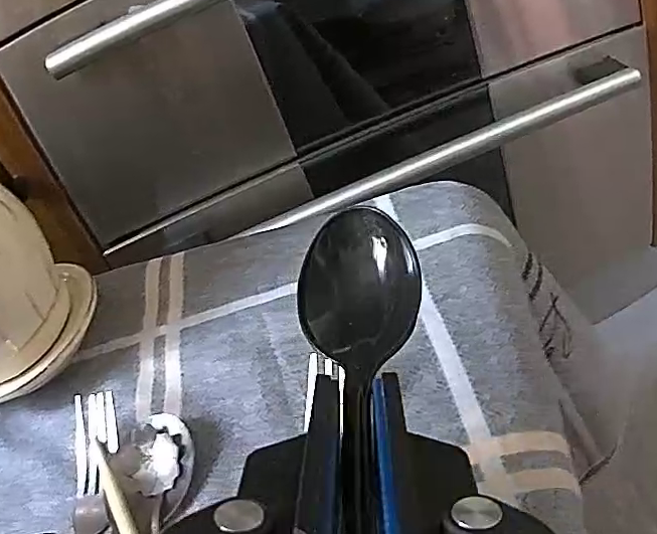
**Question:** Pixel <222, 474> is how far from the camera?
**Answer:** about 22.6 centimetres

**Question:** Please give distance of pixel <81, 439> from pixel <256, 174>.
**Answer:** about 35.1 centimetres

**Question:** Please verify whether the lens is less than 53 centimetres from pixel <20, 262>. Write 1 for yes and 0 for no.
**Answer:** 1

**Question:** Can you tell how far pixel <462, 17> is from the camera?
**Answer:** about 52.1 centimetres

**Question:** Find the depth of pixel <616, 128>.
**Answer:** about 63.0 centimetres

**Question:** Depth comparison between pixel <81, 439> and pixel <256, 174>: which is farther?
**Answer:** pixel <256, 174>

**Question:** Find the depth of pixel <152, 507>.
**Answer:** about 21.9 centimetres

